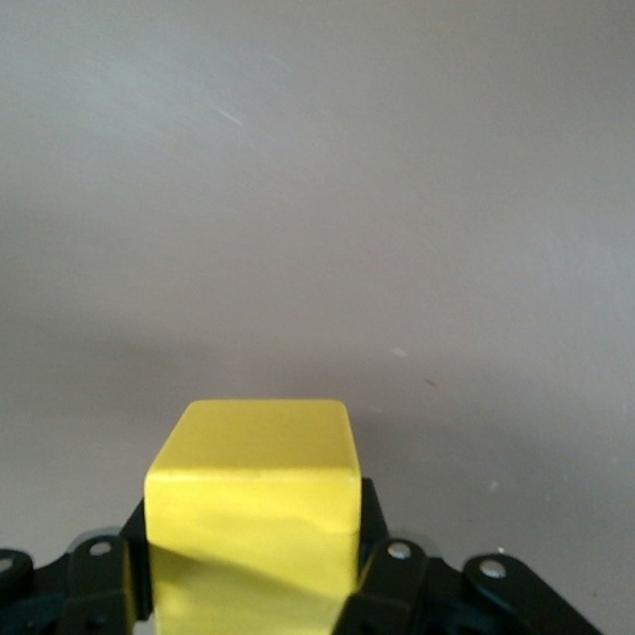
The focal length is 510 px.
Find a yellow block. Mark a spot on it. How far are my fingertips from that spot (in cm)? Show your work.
Where the fingertips would meet: pixel (267, 505), depth ≈ 16.4 cm
Yellow block: pixel (252, 483), depth ≈ 11.6 cm
Ahead = object depth − fingertip depth = 11.6 − 16.4 = -4.8 cm
Right of the fingertips ≈ 0.0 cm
Down from the fingertips ≈ -2.3 cm
Straight-line distance = √(ahead² + right² + down²) = √((-4.8)² + 0.0² + (-2.3)²) = 5.3 cm
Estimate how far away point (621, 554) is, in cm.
26.5
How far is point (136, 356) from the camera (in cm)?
26.4
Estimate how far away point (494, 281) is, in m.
0.249
